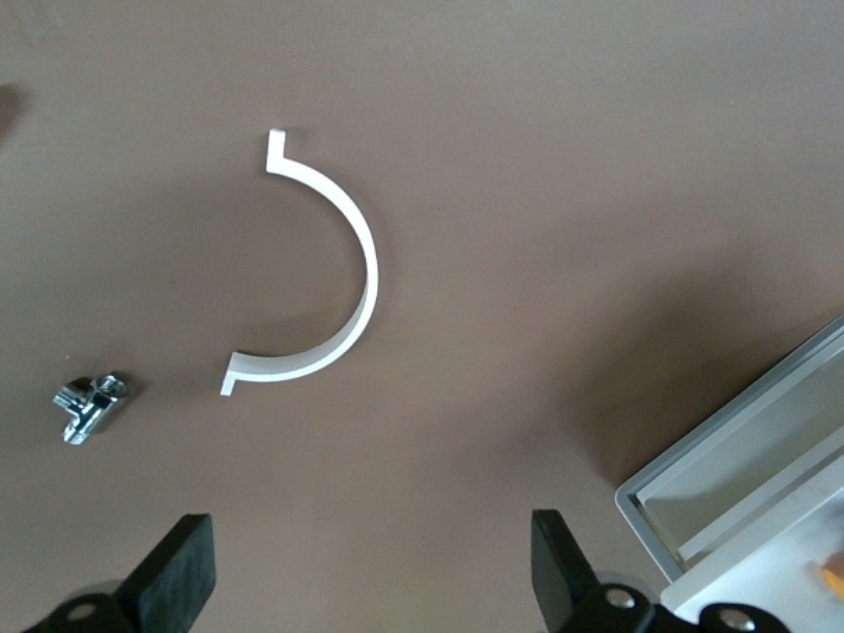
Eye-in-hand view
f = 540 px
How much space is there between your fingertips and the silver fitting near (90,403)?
32.1 cm.

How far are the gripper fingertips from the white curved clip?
26.2 cm.

